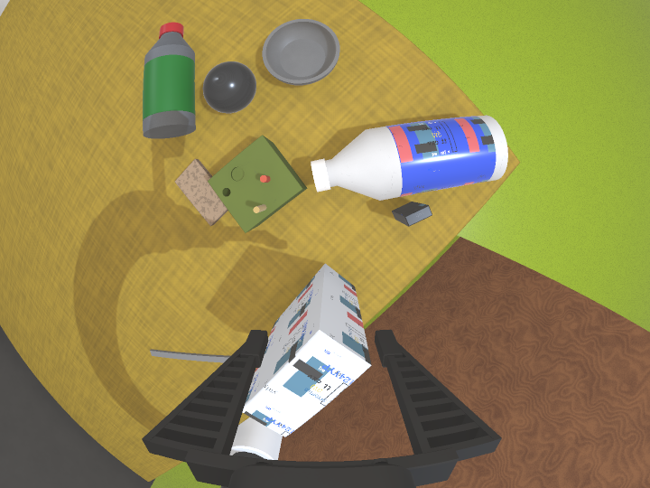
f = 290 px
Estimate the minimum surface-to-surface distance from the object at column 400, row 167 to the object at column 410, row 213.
10 millimetres.

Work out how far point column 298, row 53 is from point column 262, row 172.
147 millimetres.

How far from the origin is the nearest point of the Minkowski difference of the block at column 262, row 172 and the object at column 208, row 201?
6 millimetres.

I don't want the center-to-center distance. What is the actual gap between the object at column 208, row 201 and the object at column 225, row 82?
60 millimetres.

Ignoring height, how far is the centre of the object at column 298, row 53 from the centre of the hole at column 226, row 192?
165 millimetres.

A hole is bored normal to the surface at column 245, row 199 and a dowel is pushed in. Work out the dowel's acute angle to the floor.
90 deg.

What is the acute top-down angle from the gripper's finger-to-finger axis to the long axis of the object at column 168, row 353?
4 deg.

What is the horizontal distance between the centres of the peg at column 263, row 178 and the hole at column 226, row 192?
41 millimetres.

